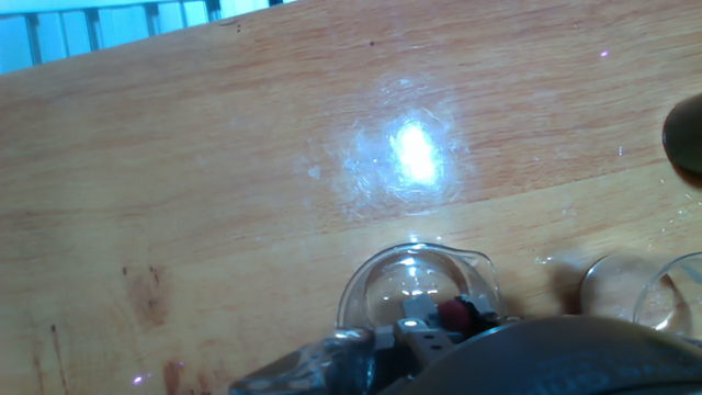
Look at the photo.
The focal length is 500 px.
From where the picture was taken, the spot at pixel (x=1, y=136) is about 358 millimetres away.
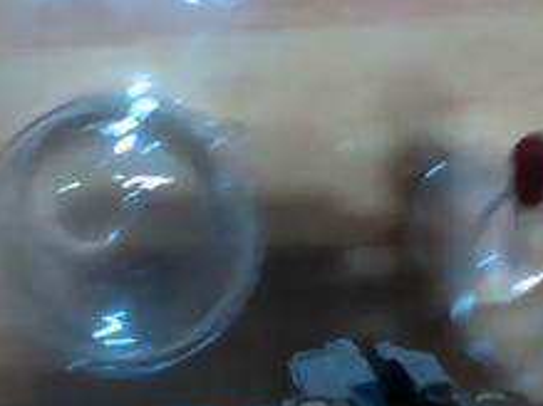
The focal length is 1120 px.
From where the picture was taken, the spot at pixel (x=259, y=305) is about 422 millimetres away.
